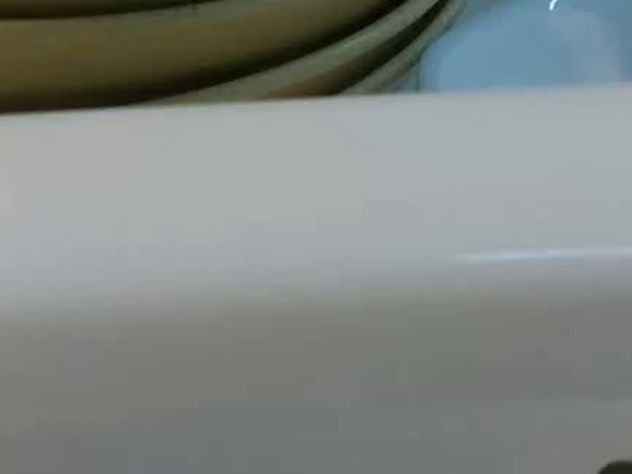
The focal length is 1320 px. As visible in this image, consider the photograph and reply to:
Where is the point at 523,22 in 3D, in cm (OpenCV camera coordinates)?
(3.8, -4.0, 24.8)

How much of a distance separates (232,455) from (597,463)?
34 mm

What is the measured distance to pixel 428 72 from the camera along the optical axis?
0.24 metres

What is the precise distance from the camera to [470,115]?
0.12 meters

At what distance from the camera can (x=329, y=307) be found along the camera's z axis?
0.11 metres

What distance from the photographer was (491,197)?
0.365 ft

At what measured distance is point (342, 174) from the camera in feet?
0.37

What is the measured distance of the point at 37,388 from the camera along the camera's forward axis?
11.1cm

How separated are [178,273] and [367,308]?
1.6 centimetres

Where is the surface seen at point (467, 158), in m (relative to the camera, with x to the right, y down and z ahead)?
(0.013, -0.007, 0.114)

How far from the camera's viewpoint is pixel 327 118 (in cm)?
11.7

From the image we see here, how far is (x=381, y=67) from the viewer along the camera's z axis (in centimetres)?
22.8

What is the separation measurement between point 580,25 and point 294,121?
0.489 feet

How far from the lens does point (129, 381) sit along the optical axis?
11.1 centimetres

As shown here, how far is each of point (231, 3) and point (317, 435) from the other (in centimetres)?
8.9

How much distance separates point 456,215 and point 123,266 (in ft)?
0.09

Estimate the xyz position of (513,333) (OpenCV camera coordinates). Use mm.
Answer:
(16, 8, 111)

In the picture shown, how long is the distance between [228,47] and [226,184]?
0.09 metres
